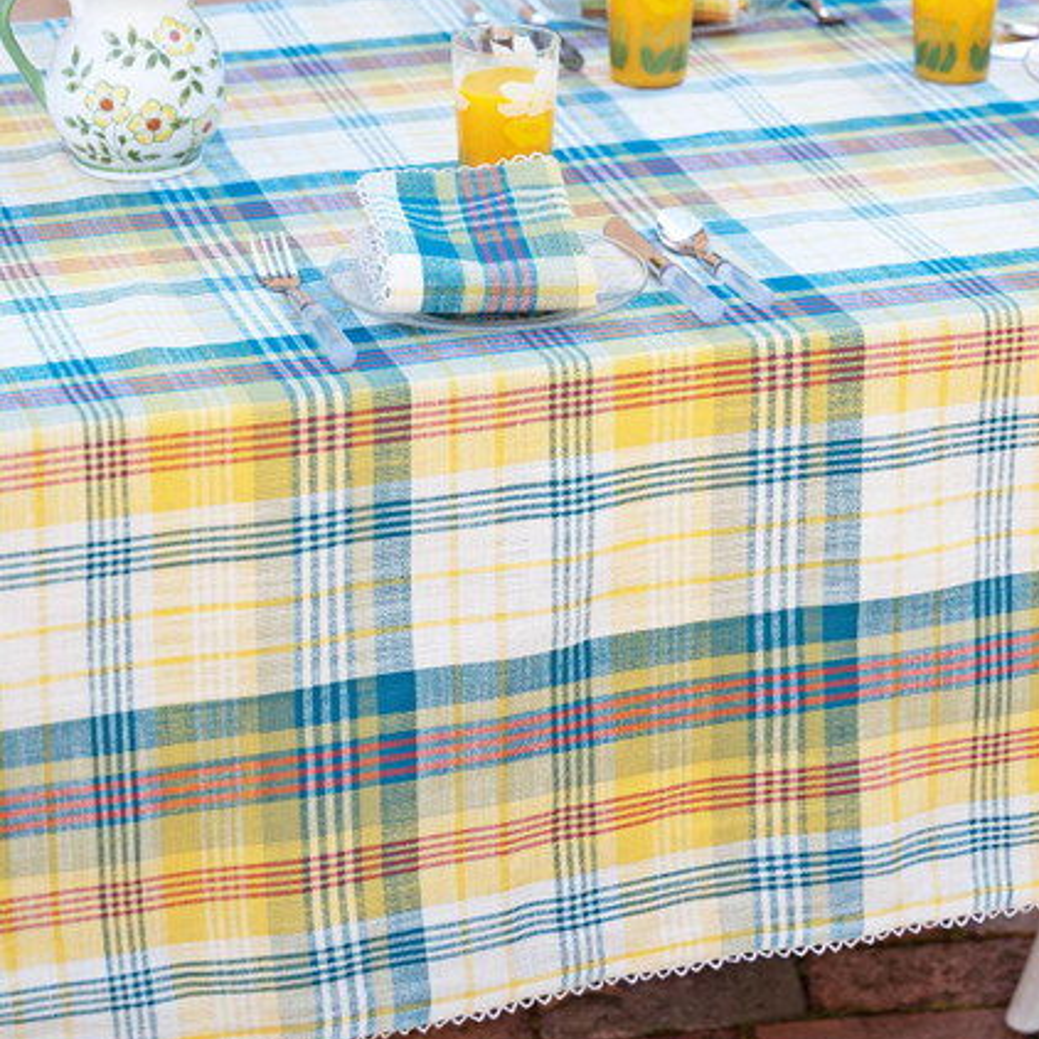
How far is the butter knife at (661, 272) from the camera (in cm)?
306.2
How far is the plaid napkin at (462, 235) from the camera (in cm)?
301.9
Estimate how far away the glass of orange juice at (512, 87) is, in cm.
317.7
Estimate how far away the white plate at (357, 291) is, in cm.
301.5
